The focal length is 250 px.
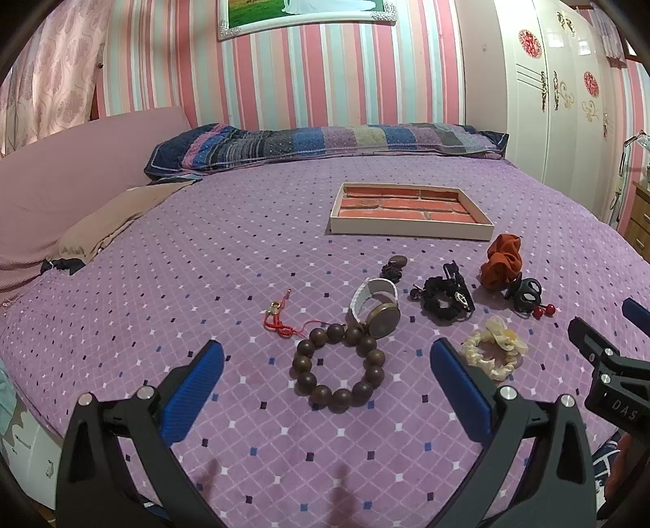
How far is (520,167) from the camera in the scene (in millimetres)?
1180

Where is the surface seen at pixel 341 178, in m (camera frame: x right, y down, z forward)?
(0.056, -0.300, 0.818)

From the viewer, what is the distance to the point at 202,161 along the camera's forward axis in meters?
1.233

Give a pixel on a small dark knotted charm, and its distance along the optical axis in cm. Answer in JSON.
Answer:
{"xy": [391, 268], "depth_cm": 35.0}

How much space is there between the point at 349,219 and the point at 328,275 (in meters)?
0.147

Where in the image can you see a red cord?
(276, 322)

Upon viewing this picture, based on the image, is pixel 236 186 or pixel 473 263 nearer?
pixel 473 263

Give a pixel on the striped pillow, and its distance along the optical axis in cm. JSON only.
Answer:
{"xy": [325, 141], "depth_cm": 119.5}

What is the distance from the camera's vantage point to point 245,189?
84.6 cm

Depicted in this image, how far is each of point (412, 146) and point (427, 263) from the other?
1074 mm

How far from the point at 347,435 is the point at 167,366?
22.0 centimetres

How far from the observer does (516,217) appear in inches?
20.20

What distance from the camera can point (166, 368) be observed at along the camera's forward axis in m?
0.241

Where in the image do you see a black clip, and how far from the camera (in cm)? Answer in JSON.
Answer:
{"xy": [526, 290], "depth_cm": 25.3}

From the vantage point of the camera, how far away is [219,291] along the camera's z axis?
35.3cm

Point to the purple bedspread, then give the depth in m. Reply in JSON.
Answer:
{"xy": [203, 251], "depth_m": 0.469}

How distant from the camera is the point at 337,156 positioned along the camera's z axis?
1194mm

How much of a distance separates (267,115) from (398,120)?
101.2 centimetres

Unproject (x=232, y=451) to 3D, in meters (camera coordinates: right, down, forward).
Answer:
(-0.088, 0.174, 0.176)

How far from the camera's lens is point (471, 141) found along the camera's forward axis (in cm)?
120.7

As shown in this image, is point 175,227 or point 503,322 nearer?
point 503,322

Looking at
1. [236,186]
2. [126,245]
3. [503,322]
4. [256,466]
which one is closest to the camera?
[256,466]
